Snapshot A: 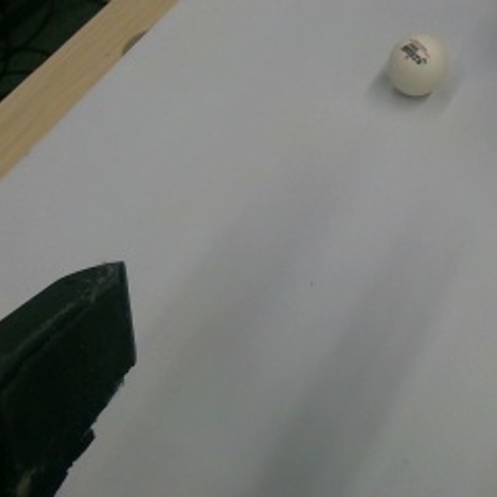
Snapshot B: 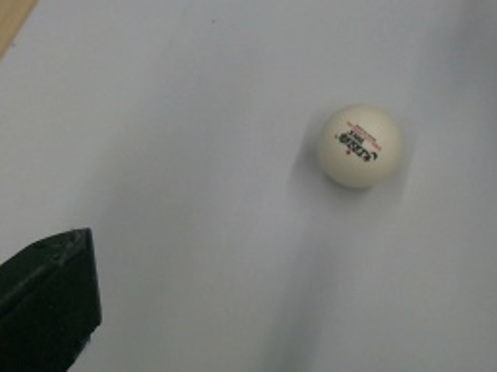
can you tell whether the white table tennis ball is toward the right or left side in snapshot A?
Right
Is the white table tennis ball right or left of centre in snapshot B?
Right
